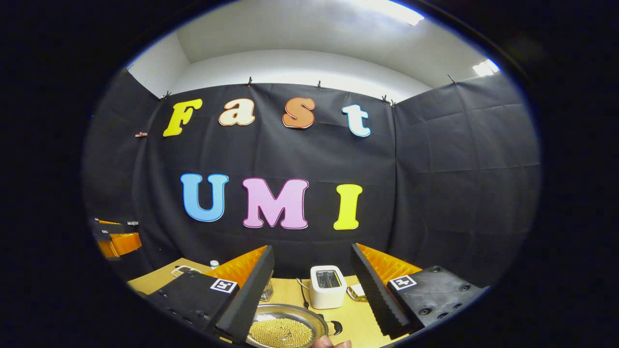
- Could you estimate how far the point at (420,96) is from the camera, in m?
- Roughly 0.838 m from the viewpoint.
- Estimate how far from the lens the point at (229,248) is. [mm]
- Close to 765 mm.
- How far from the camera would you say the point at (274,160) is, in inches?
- 34.6 in or so.
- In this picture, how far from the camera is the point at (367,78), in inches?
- It's roughly 51.9 in from the lens.
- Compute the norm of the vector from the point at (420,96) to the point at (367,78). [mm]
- Roughly 761 mm.
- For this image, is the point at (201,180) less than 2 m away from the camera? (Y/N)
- Y
